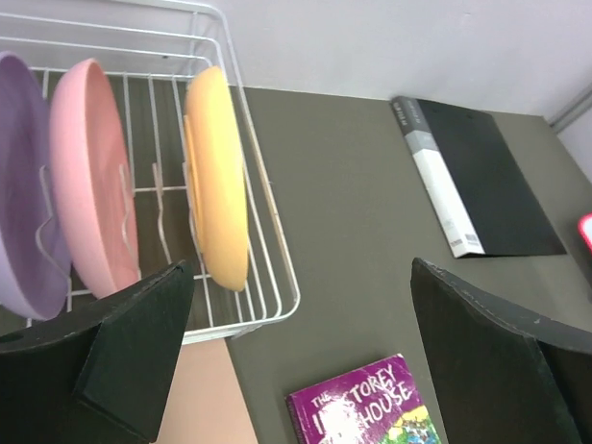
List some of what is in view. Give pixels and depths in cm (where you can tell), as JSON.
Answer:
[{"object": "purple plate", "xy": [10, 190]}, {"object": "yellow-orange plate", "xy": [221, 172], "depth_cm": 24.2}, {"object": "pink plate", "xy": [92, 172]}]

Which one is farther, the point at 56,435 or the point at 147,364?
the point at 147,364

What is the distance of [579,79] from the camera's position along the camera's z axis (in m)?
0.755

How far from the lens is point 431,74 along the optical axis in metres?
0.653

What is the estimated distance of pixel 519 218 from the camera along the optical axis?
61.4cm

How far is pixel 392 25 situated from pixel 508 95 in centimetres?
35.6

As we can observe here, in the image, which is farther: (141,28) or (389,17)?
(389,17)

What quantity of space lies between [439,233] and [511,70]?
0.382m

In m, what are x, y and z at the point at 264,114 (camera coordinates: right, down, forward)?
(-0.047, -0.161, 0.562)

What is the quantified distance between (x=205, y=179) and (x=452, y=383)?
0.635ft

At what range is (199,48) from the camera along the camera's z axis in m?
0.509

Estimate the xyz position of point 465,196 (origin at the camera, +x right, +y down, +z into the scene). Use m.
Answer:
(0.268, -0.040, 0.588)

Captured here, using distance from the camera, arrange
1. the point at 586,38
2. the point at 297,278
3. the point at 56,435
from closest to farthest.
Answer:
the point at 56,435 < the point at 297,278 < the point at 586,38

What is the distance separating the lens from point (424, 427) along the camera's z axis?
368 millimetres

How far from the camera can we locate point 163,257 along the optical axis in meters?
0.398

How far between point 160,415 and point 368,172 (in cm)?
49.3

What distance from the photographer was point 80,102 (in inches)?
8.38

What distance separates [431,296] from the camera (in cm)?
12.4
